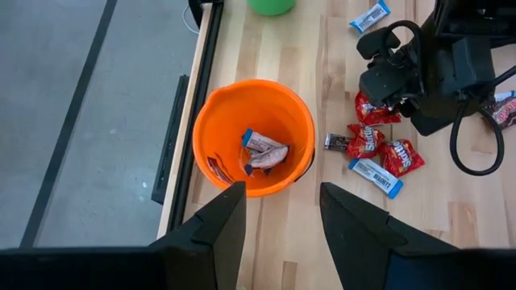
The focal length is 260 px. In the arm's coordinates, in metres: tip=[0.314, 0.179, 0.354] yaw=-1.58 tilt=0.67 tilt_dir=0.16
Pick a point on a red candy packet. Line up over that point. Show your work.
Red candy packet: pixel (401, 159)
Where the gripper would land: (295, 222)
Offset right in the image ~ 0.184 m
Offset up in the image ~ 0.099 m
Image right, in the arm's axes = (cos(yaw), sin(yaw)) = (cos(-1.58), sin(-1.58)) = (-0.009, -1.000)
Image up, in the arm's axes = (-sin(yaw), cos(yaw)) = (1.000, -0.009)
Move = offset right * image right + offset up * image up = 0.184 * (-0.009, -1.000) + 0.099 * (1.000, -0.009) = (0.097, -0.185) m
Target = tip + move = (0.314, 0.179) + (0.097, -0.185) = (0.411, -0.006) m
Length of the move = sqrt(0.097**2 + (-0.185)**2) = 0.209 m
Already lined up (within 0.02 m)? 0.209 >= 0.02, so no
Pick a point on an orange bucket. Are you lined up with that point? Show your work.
Orange bucket: pixel (256, 105)
Where the gripper would land: (295, 222)
Offset right in the image ~ -0.051 m
Offset up in the image ~ 0.174 m
Image right, in the arm's axes = (cos(yaw), sin(yaw)) = (cos(-1.58), sin(-1.58)) = (-0.009, -1.000)
Image up, in the arm's axes = (-sin(yaw), cos(yaw)) = (1.000, -0.009)
Move = offset right * image right + offset up * image up = -0.051 * (-0.009, -1.000) + 0.174 * (1.000, -0.009) = (0.174, 0.049) m
Target = tip + move = (0.314, 0.179) + (0.174, 0.049) = (0.488, 0.228) m
Length of the move = sqrt(0.174**2 + 0.049**2) = 0.181 m
Lined up (within 0.02 m)? 0.181 >= 0.02, so no
